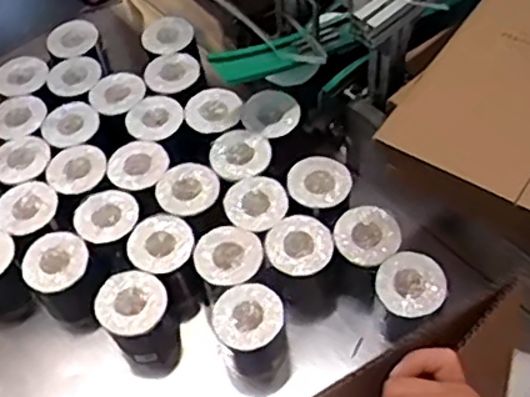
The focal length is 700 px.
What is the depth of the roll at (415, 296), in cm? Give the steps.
Edge pixels: (401, 250), (401, 337)
Actual size ≈ 12.3 cm
Size in pixels = 337 - 250 = 87 px
Depth = focal length · actual size / size in pixels = 700 · 12.3 / 87 = 99.0 cm
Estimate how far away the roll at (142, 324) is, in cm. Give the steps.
Edge pixels: (111, 276), (176, 366)
Actual size ≈ 16.3 cm
Size in pixels = √((176 - 111)² + (366 - 276)²) = 111 px
Depth = focal length · actual size / size in pixels = 700 · 16.3 / 111 = 102.8 cm
